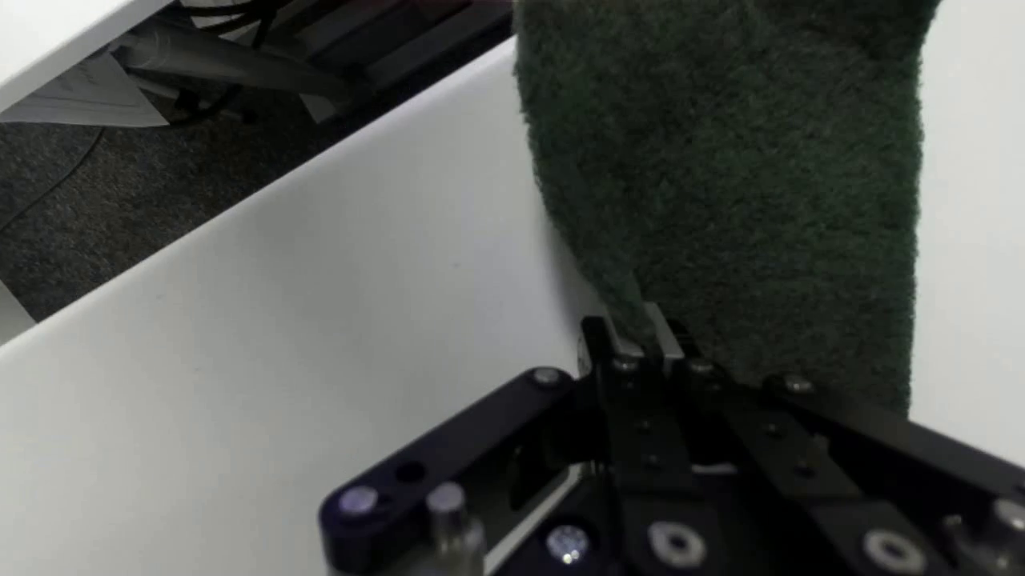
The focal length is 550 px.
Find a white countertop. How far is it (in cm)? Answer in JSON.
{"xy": [304, 303], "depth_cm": 17.0}
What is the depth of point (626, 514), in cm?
7.4
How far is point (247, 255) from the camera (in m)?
0.17
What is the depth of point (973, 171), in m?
0.16
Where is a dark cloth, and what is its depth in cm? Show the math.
Position in the image: (737, 199)
Endpoints: (545, 208), (918, 208)
Size in the image = 918 - 545 = 373 px
Real size ≈ 10.4 cm
Depth = focal length * real size / size in the image = 550 * 10.4 / 373 = 15.3 cm
